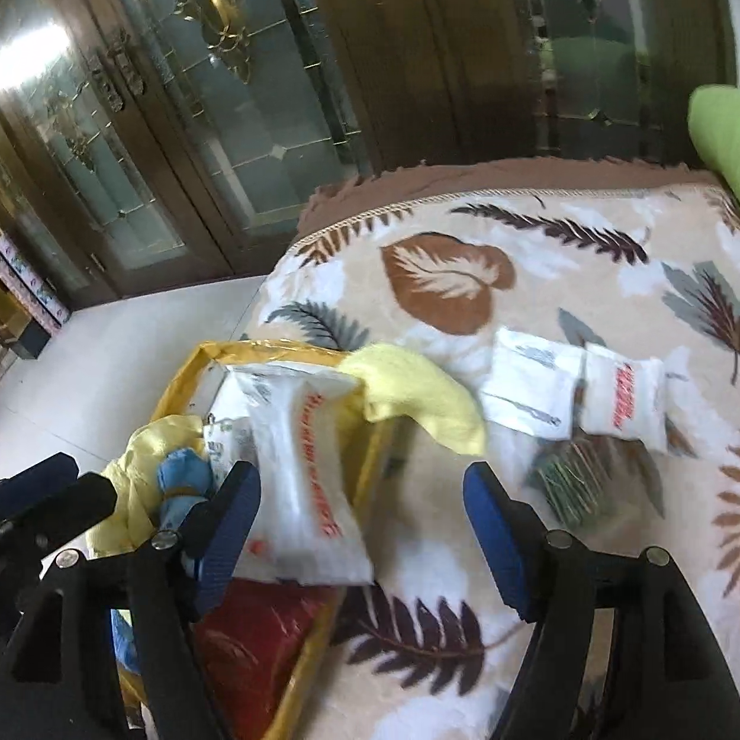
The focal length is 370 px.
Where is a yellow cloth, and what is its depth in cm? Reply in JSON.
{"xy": [420, 394], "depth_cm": 20.0}
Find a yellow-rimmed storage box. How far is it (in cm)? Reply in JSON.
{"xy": [272, 347], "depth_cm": 27.0}
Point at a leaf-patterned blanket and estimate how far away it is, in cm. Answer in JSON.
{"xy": [573, 255], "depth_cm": 29.4}
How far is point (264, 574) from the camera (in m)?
0.14
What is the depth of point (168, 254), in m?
1.26
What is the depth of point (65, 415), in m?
1.15
